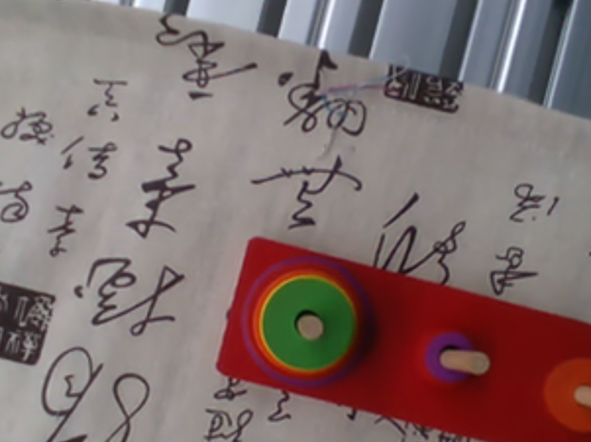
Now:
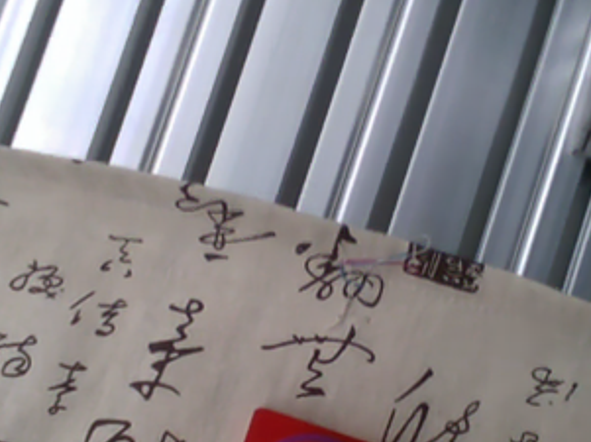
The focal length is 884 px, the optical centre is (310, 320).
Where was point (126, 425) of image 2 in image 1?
[126, 262]
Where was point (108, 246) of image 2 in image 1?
[94, 90]
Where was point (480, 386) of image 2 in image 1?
[465, 206]
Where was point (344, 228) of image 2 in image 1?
[324, 54]
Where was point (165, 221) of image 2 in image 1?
[147, 58]
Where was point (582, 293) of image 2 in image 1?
[561, 106]
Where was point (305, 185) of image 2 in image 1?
[283, 19]
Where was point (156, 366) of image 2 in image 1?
[150, 205]
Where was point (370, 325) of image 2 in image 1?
[355, 153]
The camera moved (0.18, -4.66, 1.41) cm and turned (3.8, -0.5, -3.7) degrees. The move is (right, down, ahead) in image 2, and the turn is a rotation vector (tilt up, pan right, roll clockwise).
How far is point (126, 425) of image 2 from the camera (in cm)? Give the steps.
In image 1: (126, 262)
Lens distortion: small
Corrected for the turn = (126, 262) rotated by (-3.8, 0.5, 3.7) degrees = (137, 309)
Disparity in y = 309 - 425 = -116 px
Pixels from centre = 309 - 320 = -11 px
Depth = (focal length × move down - pixels from centre × move ahead) / disparity = (884 × (-4.66) - (-11) × 1.41) / (-116) = (-4119.44 - (-15.51)) / (-116) = -4103.93 / (-116) = 35.4 cm
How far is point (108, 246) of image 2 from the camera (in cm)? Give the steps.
In image 1: (94, 90)
Lens distortion: small
Corrected for the turn = (94, 90) rotated by (-3.8, 0.5, 3.7) degrees = (119, 139)
Disparity in y = 139 - 246 = -107 px
Pixels from centre = 139 - 320 = -181 px
Depth = (focal length × move down - pixels from centre × move ahead) / disparity = (884 × (-4.66) - (-181) × 1.41) / (-107) = (-4119.44 - (-255.21)) / (-107) = -3864.23 / (-107) = 36.1 cm
